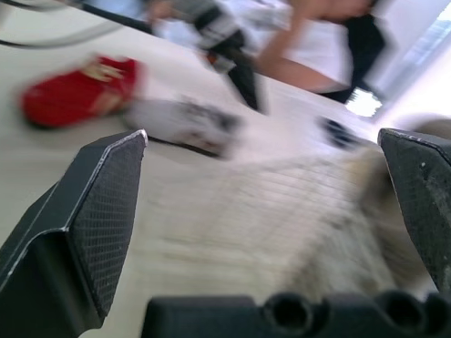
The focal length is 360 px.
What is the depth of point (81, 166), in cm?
7.3
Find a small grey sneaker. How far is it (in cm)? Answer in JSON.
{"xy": [204, 129], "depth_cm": 47.0}
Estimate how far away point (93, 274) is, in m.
0.067
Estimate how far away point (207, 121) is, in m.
0.475
